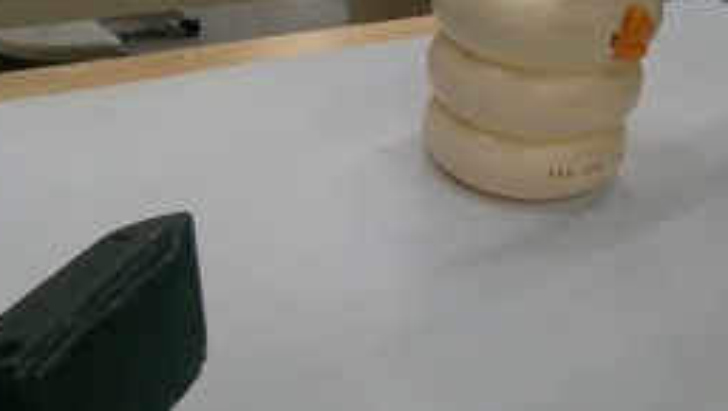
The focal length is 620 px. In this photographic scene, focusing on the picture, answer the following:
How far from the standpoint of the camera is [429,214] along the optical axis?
0.920 ft

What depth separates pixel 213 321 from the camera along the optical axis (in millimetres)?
225

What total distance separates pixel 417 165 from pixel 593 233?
94mm

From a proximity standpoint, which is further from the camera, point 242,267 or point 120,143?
point 120,143

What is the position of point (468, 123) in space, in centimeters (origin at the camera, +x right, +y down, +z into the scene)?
(4.8, -3.8, 27.9)

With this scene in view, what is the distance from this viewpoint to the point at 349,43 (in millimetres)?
496

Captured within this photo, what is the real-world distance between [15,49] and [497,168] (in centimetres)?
181.0

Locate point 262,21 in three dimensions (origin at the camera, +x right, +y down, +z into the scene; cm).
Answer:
(-32.9, -60.5, 205.1)

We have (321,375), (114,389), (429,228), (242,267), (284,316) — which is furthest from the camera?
(429,228)

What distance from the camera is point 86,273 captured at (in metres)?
0.075

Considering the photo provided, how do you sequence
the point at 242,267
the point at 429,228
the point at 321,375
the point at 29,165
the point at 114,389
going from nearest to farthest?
the point at 114,389 → the point at 321,375 → the point at 242,267 → the point at 429,228 → the point at 29,165

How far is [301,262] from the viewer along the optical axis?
0.252 meters

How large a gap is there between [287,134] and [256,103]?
44 mm

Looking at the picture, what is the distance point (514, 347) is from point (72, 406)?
17.4 cm

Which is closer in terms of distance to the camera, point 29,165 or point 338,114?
point 29,165

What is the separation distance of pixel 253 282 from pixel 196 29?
6.524ft

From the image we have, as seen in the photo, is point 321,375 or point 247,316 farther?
point 247,316

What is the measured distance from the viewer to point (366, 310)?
23.0 centimetres

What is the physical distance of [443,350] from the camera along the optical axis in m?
0.213

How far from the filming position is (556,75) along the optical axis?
0.250 metres

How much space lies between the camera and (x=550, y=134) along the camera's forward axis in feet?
0.859

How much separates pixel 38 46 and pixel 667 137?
176.6 centimetres

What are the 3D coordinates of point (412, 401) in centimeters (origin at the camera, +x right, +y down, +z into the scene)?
(1.6, 6.2, 19.7)
